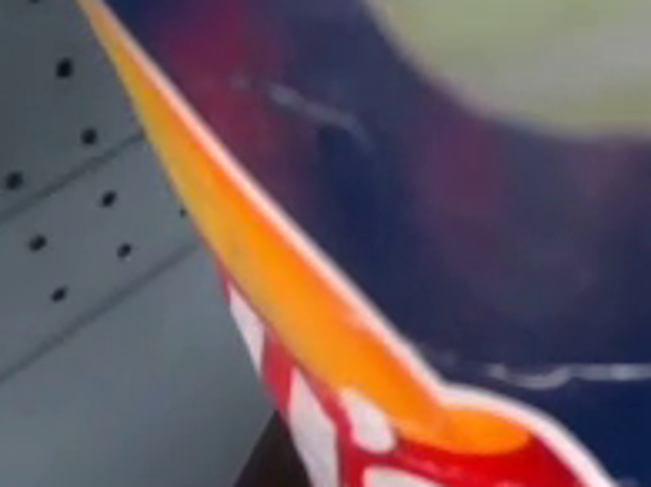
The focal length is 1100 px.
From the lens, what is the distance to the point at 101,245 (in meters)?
0.36

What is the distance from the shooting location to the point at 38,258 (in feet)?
1.12

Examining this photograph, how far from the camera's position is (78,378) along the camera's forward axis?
360mm

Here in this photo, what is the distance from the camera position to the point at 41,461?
341 mm

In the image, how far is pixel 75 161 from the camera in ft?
1.09

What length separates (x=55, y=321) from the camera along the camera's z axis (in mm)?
362

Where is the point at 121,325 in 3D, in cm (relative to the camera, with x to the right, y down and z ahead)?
(-6.3, 2.6, 37.2)

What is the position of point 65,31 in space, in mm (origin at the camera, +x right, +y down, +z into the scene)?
(-66, -55, 308)

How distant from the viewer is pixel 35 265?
343mm

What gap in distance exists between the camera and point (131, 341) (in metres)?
0.37

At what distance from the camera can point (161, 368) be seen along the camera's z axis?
0.36 meters
